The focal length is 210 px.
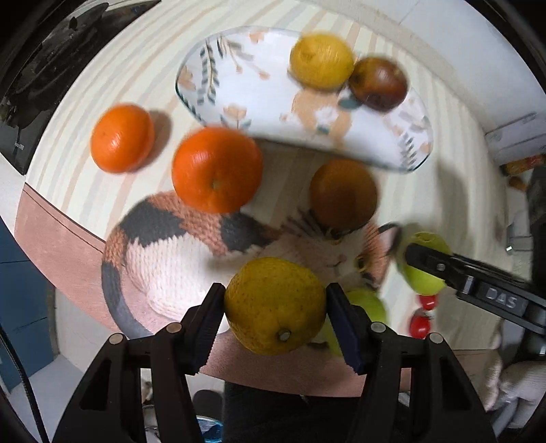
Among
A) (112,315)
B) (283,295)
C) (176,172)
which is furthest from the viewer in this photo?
(112,315)

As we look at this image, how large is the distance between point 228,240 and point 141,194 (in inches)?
3.59

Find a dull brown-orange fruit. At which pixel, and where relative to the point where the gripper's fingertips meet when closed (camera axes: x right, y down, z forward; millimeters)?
[343, 194], offset (47, -60, 5)

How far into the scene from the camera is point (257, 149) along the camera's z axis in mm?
136

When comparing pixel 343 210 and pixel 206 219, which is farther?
pixel 206 219

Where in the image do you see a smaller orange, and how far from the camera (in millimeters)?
[122, 137], 116 millimeters

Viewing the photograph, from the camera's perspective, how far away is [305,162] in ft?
0.60

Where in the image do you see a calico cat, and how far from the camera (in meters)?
(177, 245), 0.162 meters

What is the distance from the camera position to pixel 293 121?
0.568 ft

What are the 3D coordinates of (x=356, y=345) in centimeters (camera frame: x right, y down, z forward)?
(3.1, 4.3, 6.7)

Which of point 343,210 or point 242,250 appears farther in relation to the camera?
point 242,250

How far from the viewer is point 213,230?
167 millimetres

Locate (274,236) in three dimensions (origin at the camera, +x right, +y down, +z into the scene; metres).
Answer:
(0.000, 0.004, 0.175)

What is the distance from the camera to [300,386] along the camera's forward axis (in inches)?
6.78

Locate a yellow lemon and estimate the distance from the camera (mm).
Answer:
(320, 61), 132 mm

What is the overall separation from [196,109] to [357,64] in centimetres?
16.1

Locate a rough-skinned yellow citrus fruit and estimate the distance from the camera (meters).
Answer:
(274, 305), 0.089 meters

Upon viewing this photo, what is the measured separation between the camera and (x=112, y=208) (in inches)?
6.01

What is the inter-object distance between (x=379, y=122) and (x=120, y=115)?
0.25m

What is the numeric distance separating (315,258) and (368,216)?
59 millimetres

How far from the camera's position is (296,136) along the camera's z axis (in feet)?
0.53

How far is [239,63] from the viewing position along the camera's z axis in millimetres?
167

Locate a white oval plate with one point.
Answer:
(238, 89)
